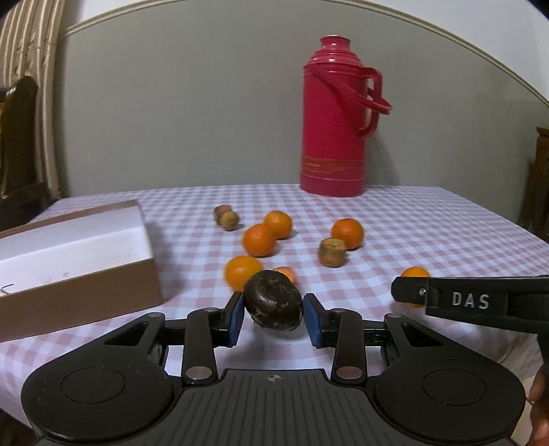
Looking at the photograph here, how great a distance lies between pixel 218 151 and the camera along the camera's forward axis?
601 millimetres

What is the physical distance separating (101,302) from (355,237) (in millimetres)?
269

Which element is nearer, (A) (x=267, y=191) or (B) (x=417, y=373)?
(B) (x=417, y=373)

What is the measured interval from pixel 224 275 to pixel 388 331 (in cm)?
15.9

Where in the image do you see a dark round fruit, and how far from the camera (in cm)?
[273,304], 14.0 cm

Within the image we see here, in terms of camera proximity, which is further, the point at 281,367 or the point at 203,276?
the point at 203,276

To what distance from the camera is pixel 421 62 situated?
535mm

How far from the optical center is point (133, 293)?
18.3cm

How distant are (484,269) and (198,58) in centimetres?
71.1

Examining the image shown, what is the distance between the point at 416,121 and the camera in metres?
0.607

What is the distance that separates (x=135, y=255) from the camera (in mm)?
277

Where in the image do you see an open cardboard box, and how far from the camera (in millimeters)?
(69, 261), 249 millimeters

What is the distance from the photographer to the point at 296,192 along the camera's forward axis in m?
0.542

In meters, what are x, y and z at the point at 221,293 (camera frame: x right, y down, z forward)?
(-0.047, 0.051, 0.223)

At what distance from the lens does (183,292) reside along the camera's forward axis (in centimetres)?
22.1

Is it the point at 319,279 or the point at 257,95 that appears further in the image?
the point at 257,95

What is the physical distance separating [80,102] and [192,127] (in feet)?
1.205

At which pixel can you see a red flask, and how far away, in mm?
(335, 120), 461 mm

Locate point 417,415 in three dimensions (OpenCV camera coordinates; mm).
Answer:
(32, 40, 40)

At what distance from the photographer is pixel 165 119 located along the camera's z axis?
1.810ft
